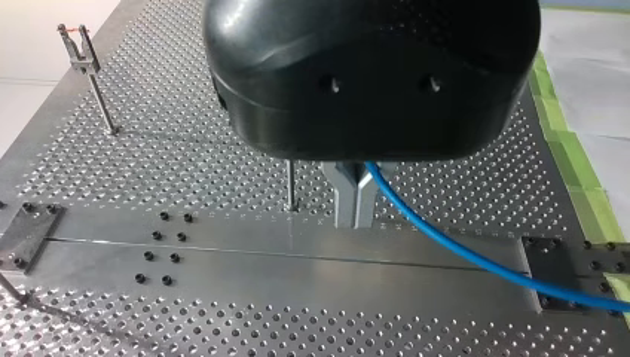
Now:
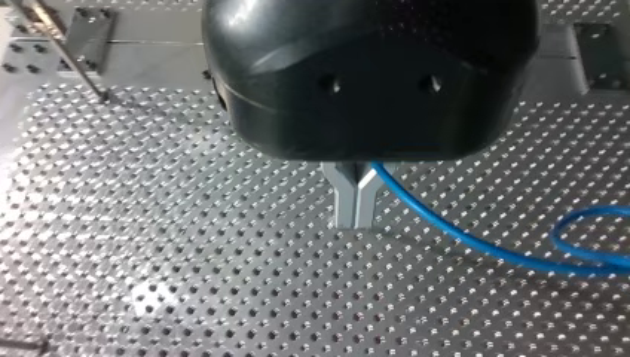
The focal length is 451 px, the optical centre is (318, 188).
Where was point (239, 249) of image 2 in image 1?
out of view
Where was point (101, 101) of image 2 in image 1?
[20, 305]
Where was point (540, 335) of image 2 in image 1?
out of view
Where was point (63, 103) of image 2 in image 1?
out of view
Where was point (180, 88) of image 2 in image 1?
[108, 292]
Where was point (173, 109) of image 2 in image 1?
[94, 316]
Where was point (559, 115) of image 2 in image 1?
[514, 338]
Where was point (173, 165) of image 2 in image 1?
out of view
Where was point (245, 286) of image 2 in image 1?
out of view
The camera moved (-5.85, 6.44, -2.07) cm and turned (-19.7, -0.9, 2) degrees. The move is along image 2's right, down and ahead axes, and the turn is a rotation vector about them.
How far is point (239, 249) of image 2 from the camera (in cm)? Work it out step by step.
In image 1: out of view, so can't triangulate
Depth ≈ 46.1 cm
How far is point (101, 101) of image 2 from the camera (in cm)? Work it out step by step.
In image 1: (20, 305)
Lens distortion: small
Without the rotation = (20, 305) rotated by (19.7, 0.9, -2) degrees = (41, 157)
Parallax in x = 41 - 101 = -60 px
Pixels from centre = 41 - 318 = -277 px
Depth = (focal length · move right - pixels from centre · move ahead) / parallax = (451 · (-5.85) - (-277) · (-2.07)) / (-60) = (-2638.35 - 573.39) / (-60) = -3211.74 / (-60) = 53.5 cm
